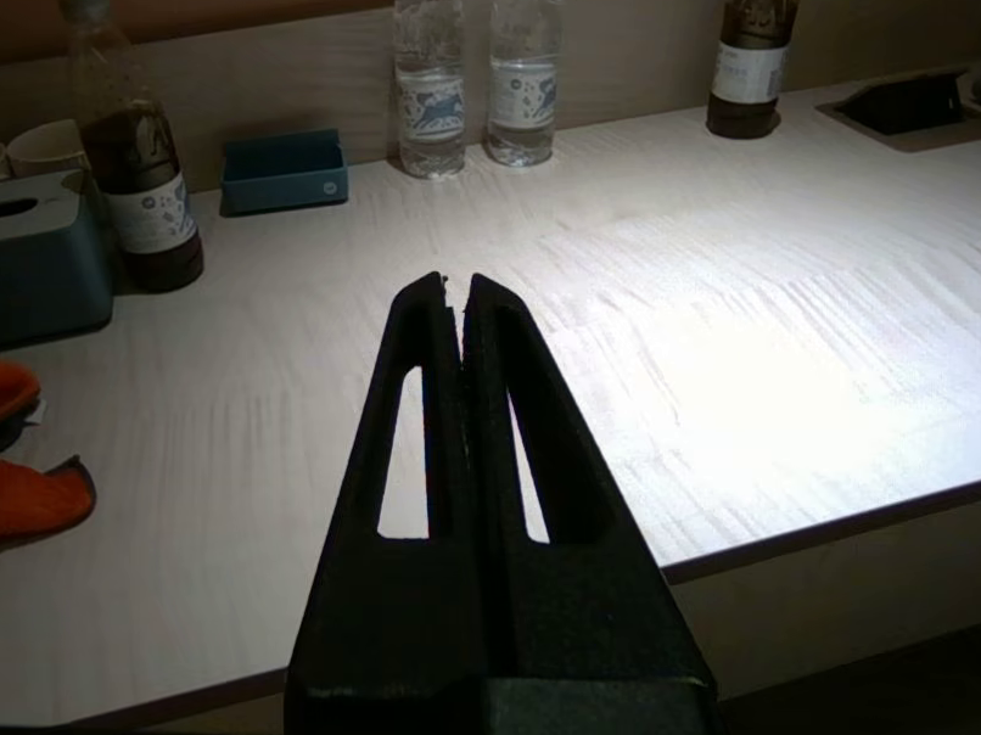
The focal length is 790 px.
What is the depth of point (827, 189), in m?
0.698
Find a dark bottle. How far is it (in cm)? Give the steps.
Pixel: (124, 129)
Edges: (85, 151), (168, 126)
Size in pixels = √((168 − 85)² + (151 − 126)²) = 87 px
Real size ≈ 6.2 cm
Depth = focal length × real size ÷ size in pixels = 790 × 6.2 ÷ 87 = 56.3 cm
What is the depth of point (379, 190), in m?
0.762
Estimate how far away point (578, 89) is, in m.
0.818
